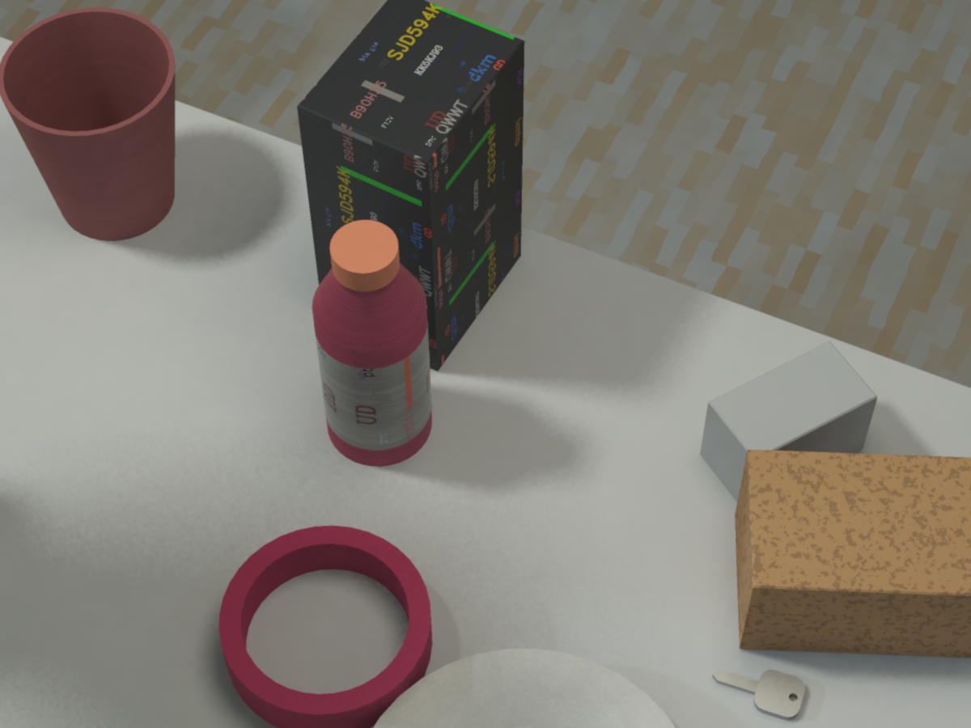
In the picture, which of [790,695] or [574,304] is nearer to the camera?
[790,695]

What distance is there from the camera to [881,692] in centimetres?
87.6

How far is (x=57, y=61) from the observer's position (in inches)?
39.58

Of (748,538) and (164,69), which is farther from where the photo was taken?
(164,69)

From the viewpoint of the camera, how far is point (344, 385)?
0.895 meters

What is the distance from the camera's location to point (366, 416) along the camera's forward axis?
35.88 inches

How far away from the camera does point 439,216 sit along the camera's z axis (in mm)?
889

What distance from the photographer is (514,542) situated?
0.922 meters

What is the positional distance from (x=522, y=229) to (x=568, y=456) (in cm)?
14.6

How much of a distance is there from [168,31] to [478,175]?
162.0cm

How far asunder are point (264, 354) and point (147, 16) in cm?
157.3

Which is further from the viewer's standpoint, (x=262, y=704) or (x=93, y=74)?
(x=93, y=74)

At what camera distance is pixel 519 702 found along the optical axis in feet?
2.833

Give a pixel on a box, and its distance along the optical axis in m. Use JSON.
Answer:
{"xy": [423, 154], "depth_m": 0.851}

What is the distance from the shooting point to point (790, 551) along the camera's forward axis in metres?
0.850

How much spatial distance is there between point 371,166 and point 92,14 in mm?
212

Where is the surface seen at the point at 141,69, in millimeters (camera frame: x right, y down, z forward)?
(-180, -154, 1012)

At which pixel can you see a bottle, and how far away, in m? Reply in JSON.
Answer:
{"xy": [373, 349], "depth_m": 0.868}

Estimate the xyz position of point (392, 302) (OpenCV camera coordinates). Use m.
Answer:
(-0.042, -0.027, 0.861)
